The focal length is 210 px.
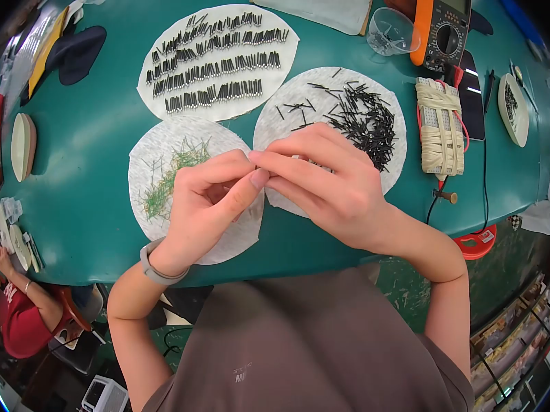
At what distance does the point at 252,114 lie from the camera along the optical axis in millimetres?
222

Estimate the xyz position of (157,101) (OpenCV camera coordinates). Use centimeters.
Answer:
(-14.3, -13.1, 20.8)

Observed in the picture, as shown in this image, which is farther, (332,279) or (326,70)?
(332,279)

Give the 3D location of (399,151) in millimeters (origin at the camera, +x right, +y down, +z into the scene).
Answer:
(161, -74, 234)

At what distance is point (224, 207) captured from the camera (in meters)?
0.168

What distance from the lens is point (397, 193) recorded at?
0.818 ft

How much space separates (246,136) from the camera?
0.755ft

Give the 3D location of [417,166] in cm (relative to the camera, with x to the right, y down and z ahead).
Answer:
(19.5, -5.8, 23.9)

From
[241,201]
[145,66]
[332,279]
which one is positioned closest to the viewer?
[241,201]

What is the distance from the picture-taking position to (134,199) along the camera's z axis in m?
0.244

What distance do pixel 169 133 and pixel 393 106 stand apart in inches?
11.02

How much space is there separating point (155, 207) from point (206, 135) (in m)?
0.117

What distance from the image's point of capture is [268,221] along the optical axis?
26.1cm

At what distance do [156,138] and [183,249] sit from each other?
14.9 cm

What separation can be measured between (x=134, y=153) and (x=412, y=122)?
36.5 cm

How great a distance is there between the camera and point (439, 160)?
0.209 m

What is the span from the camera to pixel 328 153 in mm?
147

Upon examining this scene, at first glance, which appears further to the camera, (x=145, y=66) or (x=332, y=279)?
(x=332, y=279)

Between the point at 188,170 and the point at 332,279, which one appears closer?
the point at 188,170

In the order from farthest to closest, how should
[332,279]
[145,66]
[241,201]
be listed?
[332,279] → [145,66] → [241,201]

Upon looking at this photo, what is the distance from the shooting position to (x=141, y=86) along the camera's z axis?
0.199 metres

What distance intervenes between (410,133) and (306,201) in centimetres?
18.4

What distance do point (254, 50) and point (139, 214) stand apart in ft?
0.849
